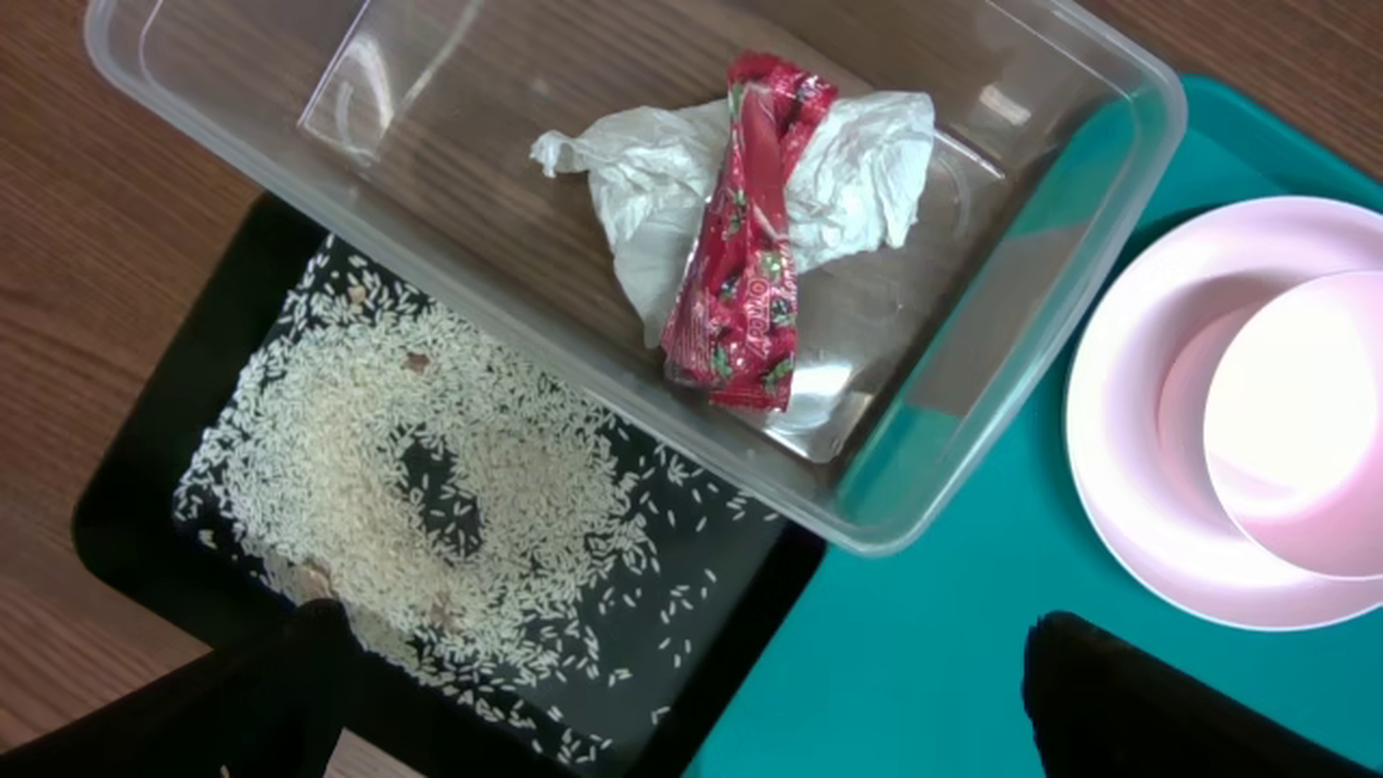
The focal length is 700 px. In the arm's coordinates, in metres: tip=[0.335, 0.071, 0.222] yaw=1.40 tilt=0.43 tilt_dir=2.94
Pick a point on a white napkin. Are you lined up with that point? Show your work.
White napkin: pixel (651, 152)
Where the gripper would land: (684, 453)
Gap right in the picture ≈ -0.013 m
Gap up in the picture ≈ 0.117 m
Picture right, in the arm's axes = (cos(yaw), sin(yaw)) = (cos(1.40), sin(1.40)) = (0.170, 0.985)
Picture up, in the arm's axes = (-sin(yaw), cos(yaw)) = (-0.985, 0.170)
Move = gap right · picture right + gap up · picture up = -0.013 · (0.170, 0.985) + 0.117 · (-0.985, 0.170) = (-0.117, 0.007) m
Target = tip + move = (0.335, 0.071) + (-0.117, 0.007) = (0.218, 0.078) m
Distance to move = √((-0.117)² + 0.007²) = 0.117 m
Lined up (within 0.02 m)? 0.117 ≥ 0.02, so no
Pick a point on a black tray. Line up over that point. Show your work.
Black tray: pixel (141, 558)
Where the gripper would land: (684, 453)
Gap right in the picture ≈ -0.238 m
Gap up in the picture ≈ -0.048 m
Picture right, in the arm's axes = (cos(yaw), sin(yaw)) = (cos(1.40), sin(1.40)) = (0.170, 0.985)
Picture up, in the arm's axes = (-sin(yaw), cos(yaw)) = (-0.985, 0.170)
Move = gap right · picture right + gap up · picture up = -0.238 · (0.170, 0.985) + (-0.048) · (-0.985, 0.170) = (0.007, -0.243) m
Target = tip + move = (0.335, 0.071) + (0.007, -0.243) = (0.342, -0.172) m
Distance to move = √(0.007² + (-0.243)²) = 0.243 m
Lined up before moving (within 0.02 m)? 0.243 ≥ 0.02, so no
